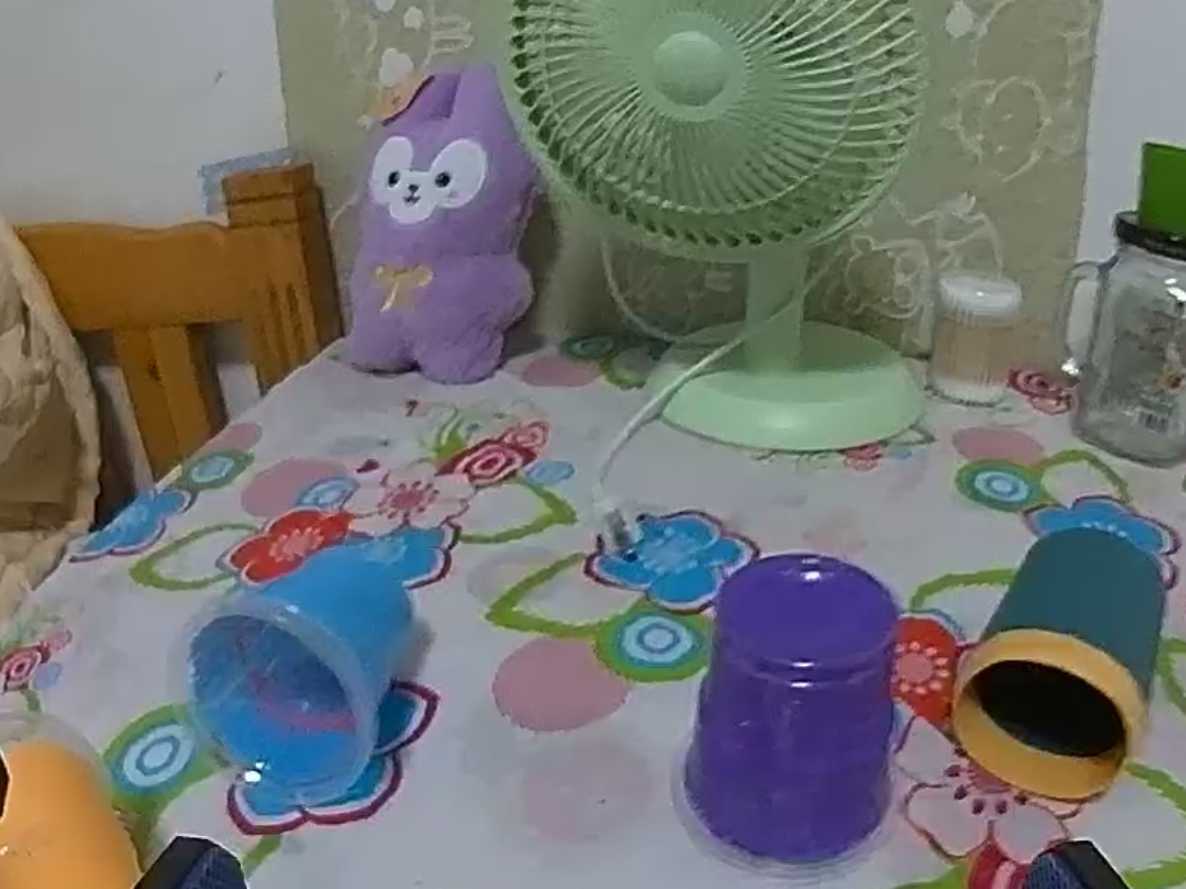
How far does the blue cup located at 297,732 lie from the point of view of this shot in cm? Format: JSON
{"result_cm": 33.6}

What is the true length of the purple cup located at 792,704, not its size in pixels in cm? Format: JSON
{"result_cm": 9.3}

Before the grasp: does the purple cup located at 792,704 fit within a 10 centimetres grip aperture? Format: JSON
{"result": true}

